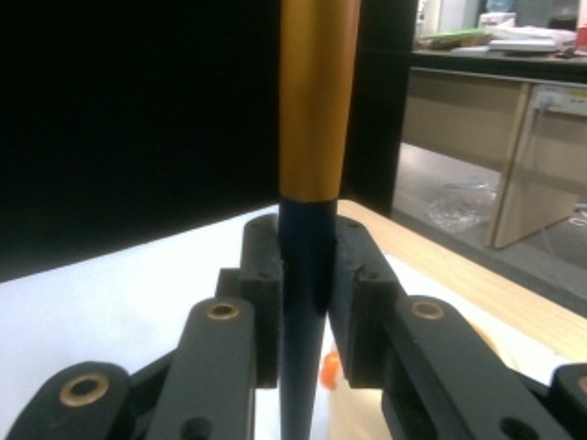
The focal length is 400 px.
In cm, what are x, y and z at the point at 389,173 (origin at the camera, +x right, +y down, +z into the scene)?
(33.9, -16.6, 144.5)

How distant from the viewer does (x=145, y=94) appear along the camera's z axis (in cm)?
89.9

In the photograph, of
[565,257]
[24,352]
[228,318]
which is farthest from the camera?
[565,257]

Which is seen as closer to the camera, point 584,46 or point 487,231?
point 584,46

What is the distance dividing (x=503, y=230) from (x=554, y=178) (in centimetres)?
29.3

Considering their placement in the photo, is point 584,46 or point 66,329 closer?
point 66,329

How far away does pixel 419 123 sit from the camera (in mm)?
1865

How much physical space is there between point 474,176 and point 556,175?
971 mm

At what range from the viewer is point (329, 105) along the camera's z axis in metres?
0.071

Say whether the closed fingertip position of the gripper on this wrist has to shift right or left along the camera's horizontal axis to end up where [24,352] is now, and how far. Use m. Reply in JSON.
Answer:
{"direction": "left", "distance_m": 0.249}

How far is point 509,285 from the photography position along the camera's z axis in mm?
480

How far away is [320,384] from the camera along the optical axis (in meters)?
0.325

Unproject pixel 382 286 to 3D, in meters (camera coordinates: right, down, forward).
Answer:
(0.016, 0.012, 0.072)

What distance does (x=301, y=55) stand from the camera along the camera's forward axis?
68 millimetres

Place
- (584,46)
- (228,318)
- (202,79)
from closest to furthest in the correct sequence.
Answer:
(228,318) → (202,79) → (584,46)

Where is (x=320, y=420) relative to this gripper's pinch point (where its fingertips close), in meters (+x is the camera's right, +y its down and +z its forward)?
(0.019, 0.142, 0.184)

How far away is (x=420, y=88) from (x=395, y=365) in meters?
1.900

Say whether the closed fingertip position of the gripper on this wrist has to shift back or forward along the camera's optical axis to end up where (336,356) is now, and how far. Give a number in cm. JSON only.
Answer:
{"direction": "forward", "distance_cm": 11.9}

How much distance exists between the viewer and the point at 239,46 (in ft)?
3.275

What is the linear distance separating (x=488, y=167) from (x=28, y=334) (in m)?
1.699

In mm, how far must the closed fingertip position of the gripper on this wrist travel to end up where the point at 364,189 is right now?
1402

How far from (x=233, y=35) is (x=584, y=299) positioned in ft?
4.870

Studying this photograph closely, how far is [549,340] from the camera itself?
0.399 metres

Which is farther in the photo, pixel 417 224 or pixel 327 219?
pixel 417 224

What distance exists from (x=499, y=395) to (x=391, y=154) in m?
1.419

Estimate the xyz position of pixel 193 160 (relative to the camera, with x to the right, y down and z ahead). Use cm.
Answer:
(-26.6, -15.8, 104.2)

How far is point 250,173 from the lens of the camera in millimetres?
1196
